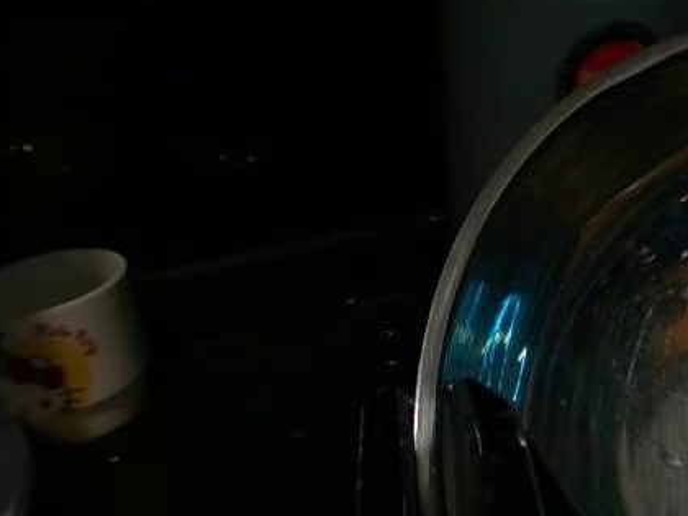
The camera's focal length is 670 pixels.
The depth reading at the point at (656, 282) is 0.138 meters.
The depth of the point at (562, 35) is 0.284 meters.
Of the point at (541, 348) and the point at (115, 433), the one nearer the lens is the point at (541, 348).
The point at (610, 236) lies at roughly 0.134 meters from the camera.
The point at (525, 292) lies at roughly 0.128 meters from the camera.
